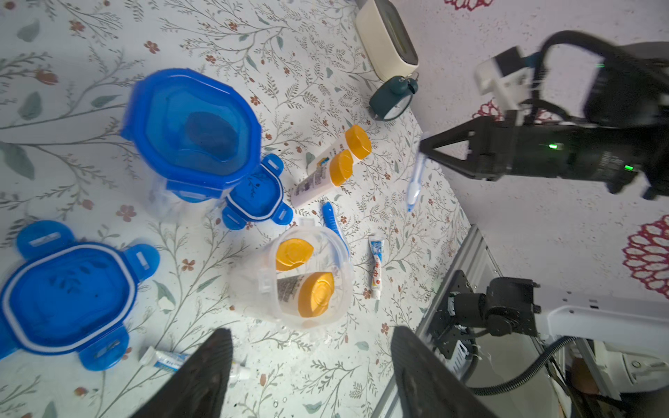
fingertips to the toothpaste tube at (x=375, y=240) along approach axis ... 0.286 metres
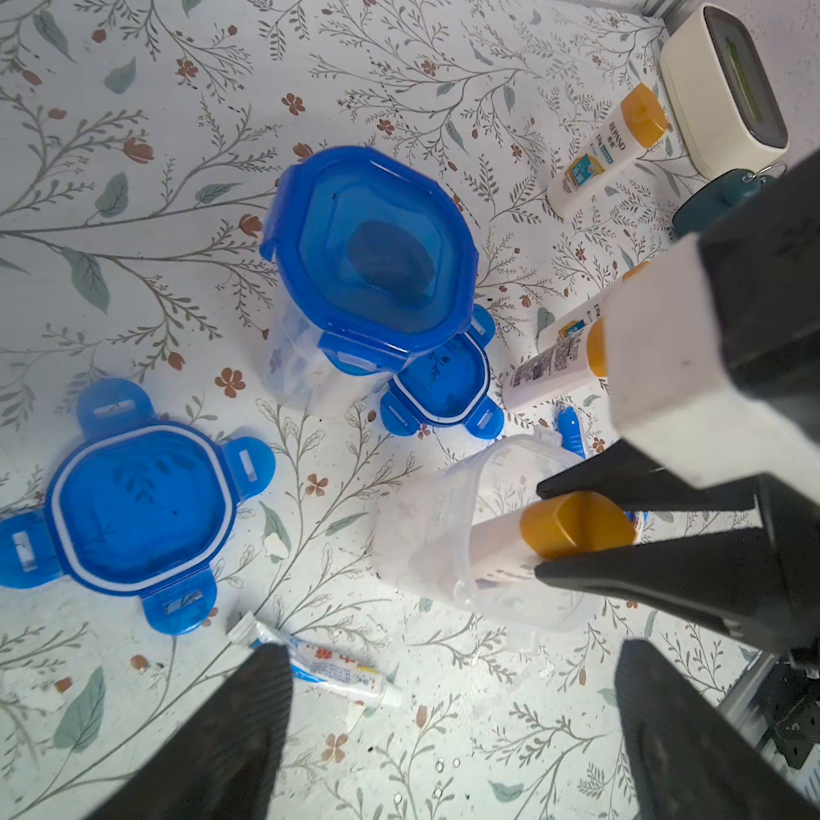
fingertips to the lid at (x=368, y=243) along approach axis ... 0.129 metres
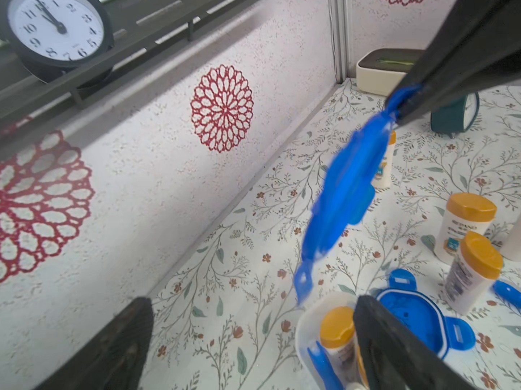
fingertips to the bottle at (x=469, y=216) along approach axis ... 0.169 metres
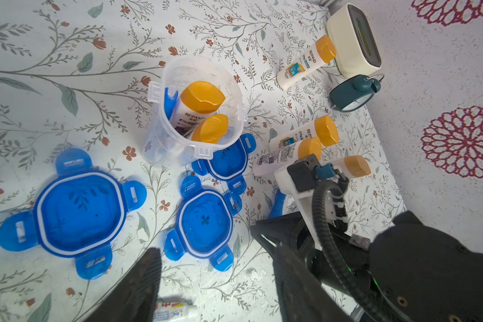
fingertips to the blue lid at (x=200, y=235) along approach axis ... 0.122 metres
